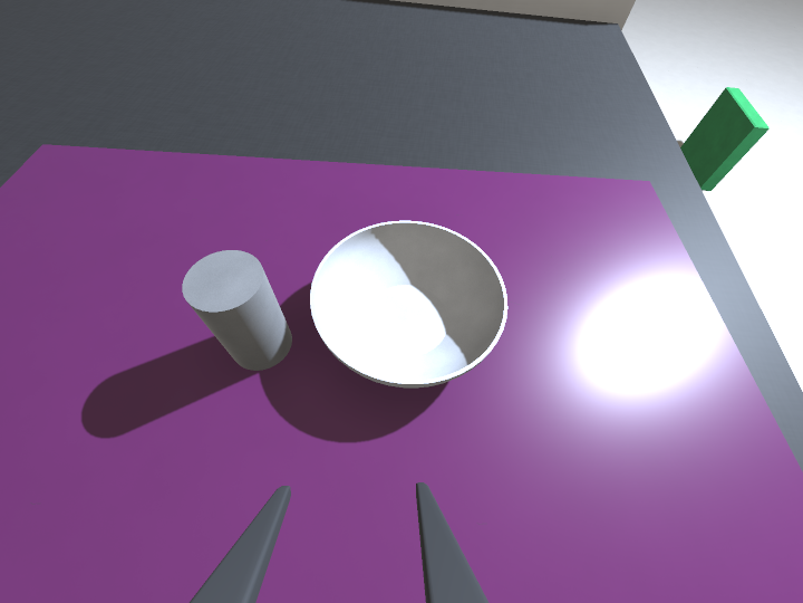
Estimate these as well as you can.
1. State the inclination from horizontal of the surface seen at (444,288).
30°
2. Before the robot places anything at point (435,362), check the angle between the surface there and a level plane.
33°
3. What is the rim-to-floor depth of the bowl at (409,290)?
4 cm
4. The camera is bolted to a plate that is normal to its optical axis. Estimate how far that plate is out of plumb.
56°
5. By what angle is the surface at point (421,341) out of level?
0°
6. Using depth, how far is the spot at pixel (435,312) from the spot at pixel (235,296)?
15 cm
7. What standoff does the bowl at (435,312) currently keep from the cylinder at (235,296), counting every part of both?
2 cm
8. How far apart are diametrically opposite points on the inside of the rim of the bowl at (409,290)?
14 cm
